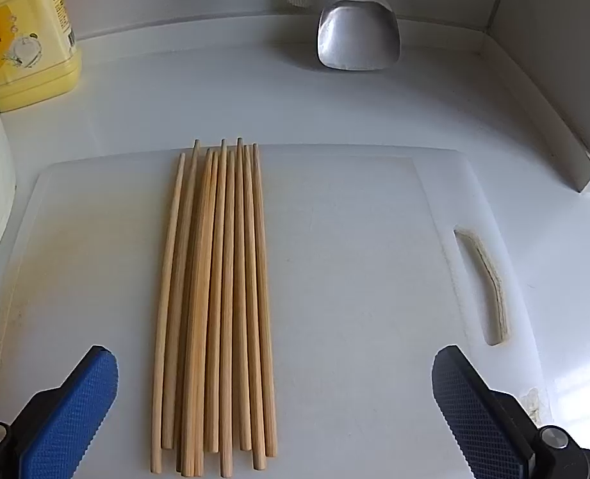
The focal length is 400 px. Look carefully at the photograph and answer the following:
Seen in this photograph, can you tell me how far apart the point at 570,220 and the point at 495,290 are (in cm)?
14.8

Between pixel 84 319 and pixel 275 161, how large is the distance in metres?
0.191

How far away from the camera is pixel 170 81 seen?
1.302 feet

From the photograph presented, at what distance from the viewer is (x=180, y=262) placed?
0.254 metres

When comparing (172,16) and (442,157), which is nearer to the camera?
(442,157)

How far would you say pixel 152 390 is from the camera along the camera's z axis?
8.27 inches

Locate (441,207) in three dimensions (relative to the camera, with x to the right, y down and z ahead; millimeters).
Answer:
(119, -26, 303)

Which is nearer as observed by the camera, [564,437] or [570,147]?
[564,437]

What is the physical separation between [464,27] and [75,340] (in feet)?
1.885

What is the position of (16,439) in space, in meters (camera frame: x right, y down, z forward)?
(-0.057, 0.041, 0.059)

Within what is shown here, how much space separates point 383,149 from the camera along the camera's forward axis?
1.102 ft

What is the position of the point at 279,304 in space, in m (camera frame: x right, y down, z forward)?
(-0.010, 0.041, 0.247)

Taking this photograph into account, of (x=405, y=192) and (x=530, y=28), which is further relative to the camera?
(x=530, y=28)

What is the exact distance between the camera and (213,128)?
13.81 inches

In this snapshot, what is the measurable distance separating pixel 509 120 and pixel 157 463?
1.568ft

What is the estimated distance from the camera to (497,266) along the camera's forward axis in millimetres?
279

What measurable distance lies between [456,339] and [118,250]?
24.1cm

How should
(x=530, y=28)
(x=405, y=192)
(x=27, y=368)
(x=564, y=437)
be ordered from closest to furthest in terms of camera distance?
1. (x=564, y=437)
2. (x=27, y=368)
3. (x=405, y=192)
4. (x=530, y=28)

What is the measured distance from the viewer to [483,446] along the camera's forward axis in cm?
7.4

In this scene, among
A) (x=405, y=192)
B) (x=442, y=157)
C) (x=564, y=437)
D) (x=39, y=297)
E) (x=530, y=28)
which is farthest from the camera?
(x=530, y=28)

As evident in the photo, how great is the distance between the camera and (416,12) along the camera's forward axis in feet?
1.455

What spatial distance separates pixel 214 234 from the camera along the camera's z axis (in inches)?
10.56

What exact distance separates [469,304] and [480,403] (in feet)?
0.644
